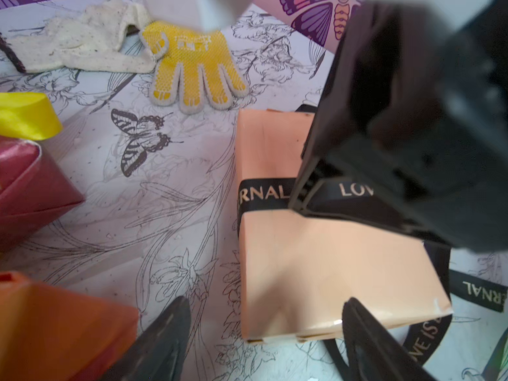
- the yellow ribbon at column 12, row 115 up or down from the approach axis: up
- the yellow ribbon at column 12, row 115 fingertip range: 17.3 cm
